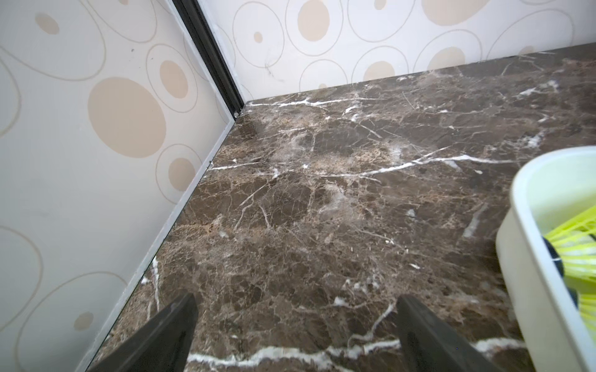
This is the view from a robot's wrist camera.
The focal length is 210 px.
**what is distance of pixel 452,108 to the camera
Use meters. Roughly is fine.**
0.28 meters

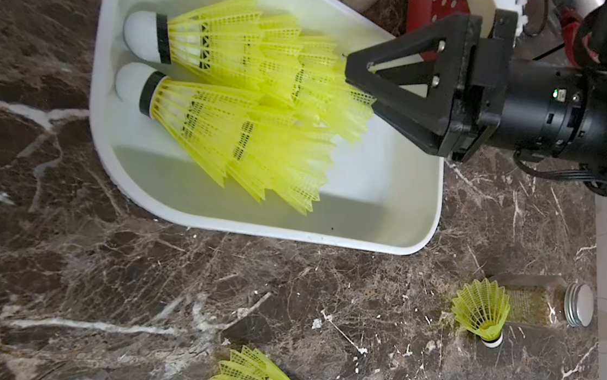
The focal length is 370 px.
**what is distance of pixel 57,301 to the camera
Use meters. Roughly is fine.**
0.23 meters

